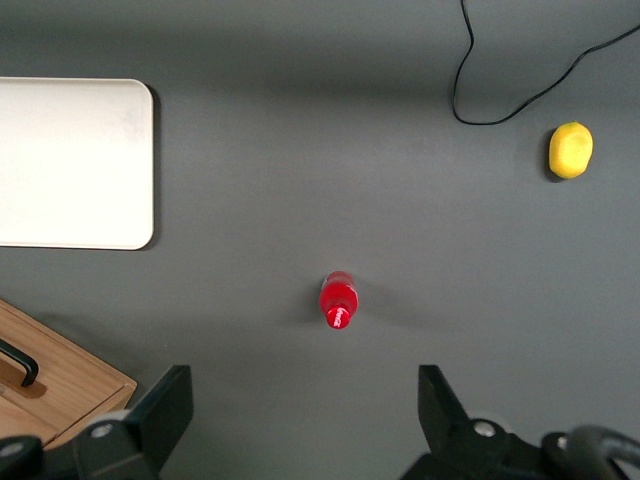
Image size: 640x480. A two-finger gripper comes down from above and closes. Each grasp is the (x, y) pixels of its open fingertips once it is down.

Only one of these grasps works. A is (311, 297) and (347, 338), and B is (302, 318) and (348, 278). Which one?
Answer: A

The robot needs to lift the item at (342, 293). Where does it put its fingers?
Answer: [[316, 325], [358, 294]]

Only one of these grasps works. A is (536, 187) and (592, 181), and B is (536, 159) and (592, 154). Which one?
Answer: B

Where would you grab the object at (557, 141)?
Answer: [[563, 122], [564, 181]]

